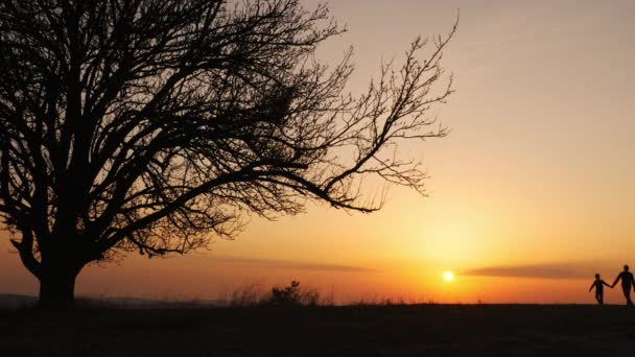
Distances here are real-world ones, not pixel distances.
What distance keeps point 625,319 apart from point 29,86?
13.9m

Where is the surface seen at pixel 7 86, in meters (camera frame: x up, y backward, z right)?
(1.88, -13.87, -6.31)

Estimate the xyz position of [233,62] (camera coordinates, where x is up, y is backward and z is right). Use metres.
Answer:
(2.76, -16.12, -1.99)

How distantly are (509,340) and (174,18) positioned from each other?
32.1 feet

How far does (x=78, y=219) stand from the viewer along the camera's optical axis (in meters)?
16.8

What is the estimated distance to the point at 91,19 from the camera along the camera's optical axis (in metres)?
14.5

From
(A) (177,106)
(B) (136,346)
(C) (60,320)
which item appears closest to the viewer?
(B) (136,346)

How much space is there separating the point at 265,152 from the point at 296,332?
4990 mm

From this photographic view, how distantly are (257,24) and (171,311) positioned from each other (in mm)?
7044

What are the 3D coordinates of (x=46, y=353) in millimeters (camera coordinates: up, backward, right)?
(-2755, -10719, -4268)

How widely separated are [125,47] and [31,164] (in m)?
3.91

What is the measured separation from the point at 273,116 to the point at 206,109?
157 cm

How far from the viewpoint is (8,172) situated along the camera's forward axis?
1602 centimetres

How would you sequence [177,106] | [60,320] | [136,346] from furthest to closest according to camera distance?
[177,106] > [60,320] > [136,346]

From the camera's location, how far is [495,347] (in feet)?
37.3

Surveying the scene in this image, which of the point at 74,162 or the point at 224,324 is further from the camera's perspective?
the point at 74,162

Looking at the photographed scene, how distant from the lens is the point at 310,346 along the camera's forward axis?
445 inches

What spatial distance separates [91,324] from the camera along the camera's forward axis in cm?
1299

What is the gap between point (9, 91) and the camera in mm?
14039

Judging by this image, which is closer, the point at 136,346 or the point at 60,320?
the point at 136,346

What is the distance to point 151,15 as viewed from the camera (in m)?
14.6

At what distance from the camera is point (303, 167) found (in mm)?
15508
